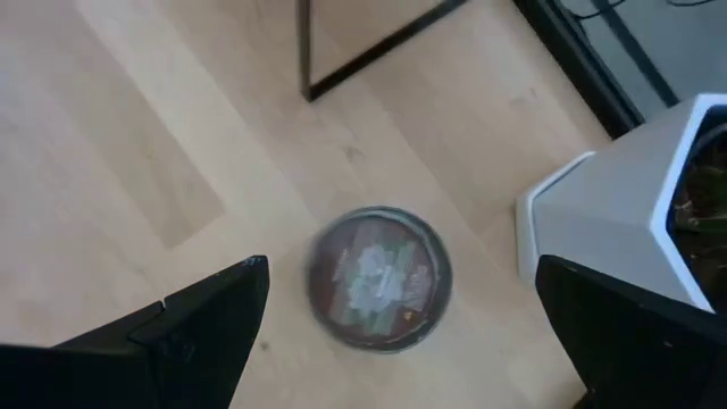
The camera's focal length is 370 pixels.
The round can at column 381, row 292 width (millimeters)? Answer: 76 mm
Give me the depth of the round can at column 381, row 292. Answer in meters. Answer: 0.198 m
